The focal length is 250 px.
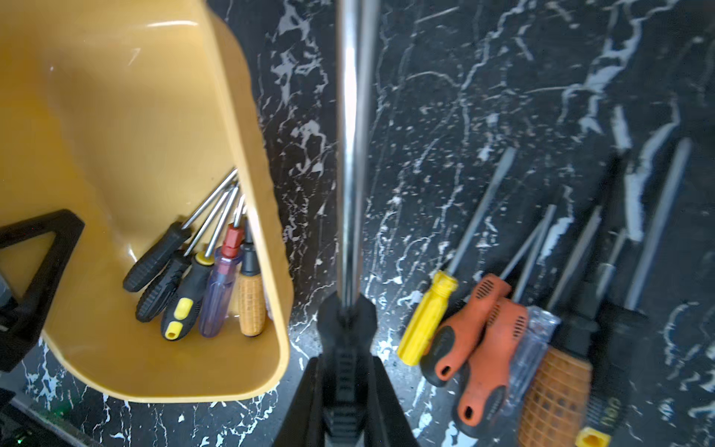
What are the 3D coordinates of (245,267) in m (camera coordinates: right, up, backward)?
(-0.079, -0.030, -0.196)

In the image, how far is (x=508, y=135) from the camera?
0.569 ft

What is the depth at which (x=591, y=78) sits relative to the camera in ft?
0.523

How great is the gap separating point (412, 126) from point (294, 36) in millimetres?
121

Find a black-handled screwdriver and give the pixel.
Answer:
(350, 154)

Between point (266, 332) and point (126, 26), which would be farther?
point (266, 332)

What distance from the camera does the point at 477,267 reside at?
0.185 m

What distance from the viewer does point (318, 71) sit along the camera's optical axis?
20.3cm

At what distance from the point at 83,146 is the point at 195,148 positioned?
7.2 cm

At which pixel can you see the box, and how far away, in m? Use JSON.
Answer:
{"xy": [116, 116], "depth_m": 0.171}

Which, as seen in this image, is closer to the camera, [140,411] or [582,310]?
[582,310]

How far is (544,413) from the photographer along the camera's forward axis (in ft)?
0.489

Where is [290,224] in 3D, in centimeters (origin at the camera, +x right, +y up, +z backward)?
(-5.0, 0.2, -22.0)

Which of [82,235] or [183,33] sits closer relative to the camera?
[183,33]

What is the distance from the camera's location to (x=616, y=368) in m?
0.151

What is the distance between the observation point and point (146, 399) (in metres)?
0.180

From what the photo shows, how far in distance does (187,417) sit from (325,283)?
21.6 cm

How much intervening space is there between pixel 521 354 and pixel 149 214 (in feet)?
0.960

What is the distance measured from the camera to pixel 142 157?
184mm
